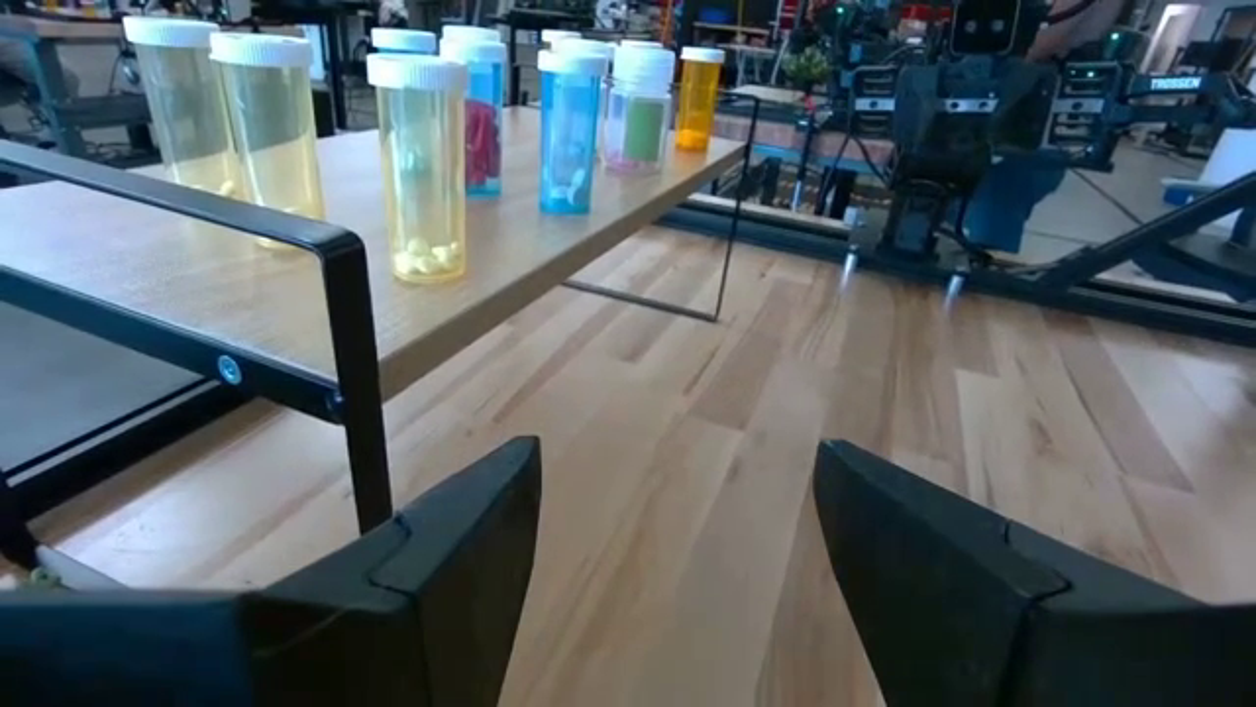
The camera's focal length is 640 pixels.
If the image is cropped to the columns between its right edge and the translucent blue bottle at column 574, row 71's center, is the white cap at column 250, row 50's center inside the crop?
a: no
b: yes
a
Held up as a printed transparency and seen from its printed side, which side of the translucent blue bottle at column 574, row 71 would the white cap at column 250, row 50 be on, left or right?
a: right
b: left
b
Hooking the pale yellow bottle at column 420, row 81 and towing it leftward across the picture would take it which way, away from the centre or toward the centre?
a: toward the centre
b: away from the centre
b
